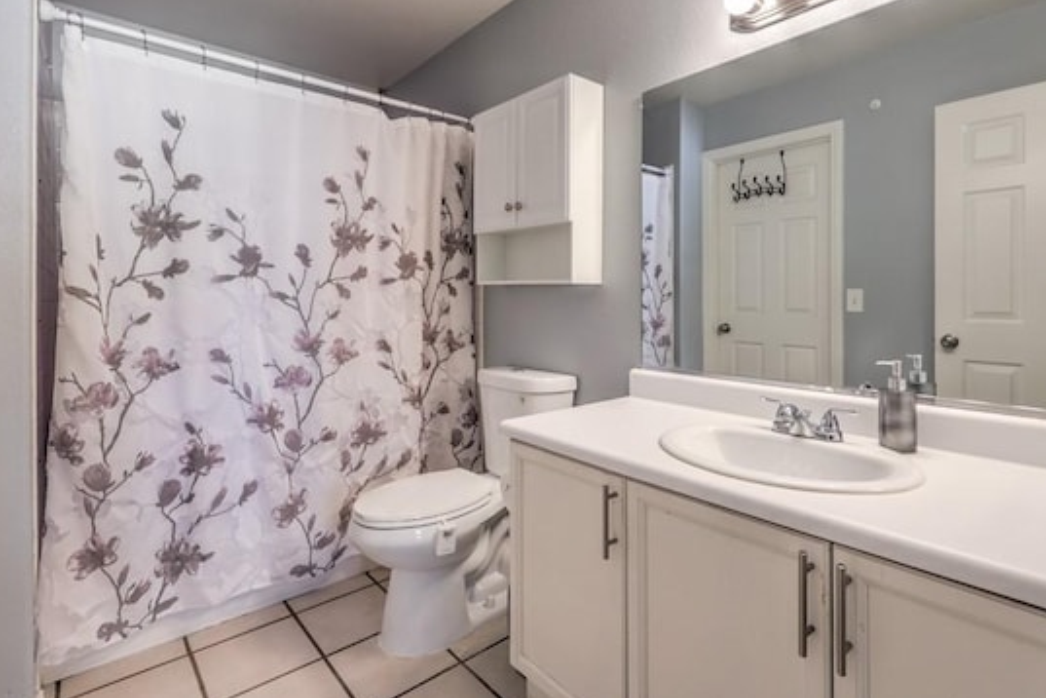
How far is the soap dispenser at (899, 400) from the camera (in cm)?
107.8
